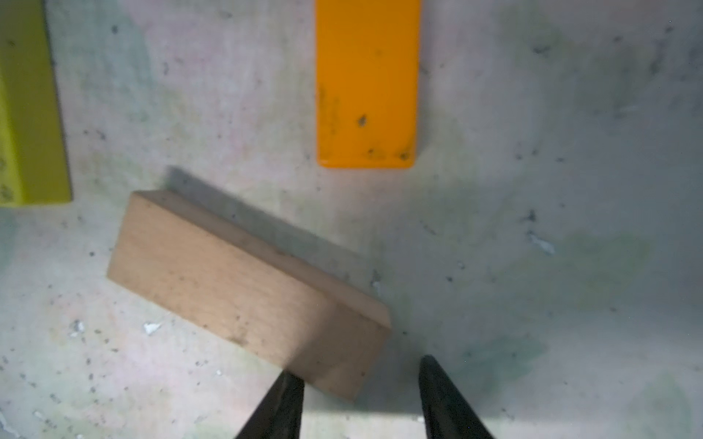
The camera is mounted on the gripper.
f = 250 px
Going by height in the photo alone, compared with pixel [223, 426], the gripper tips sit higher.
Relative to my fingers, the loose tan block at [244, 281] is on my left.
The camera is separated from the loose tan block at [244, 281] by 3 in.
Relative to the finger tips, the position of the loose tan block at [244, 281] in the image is higher.
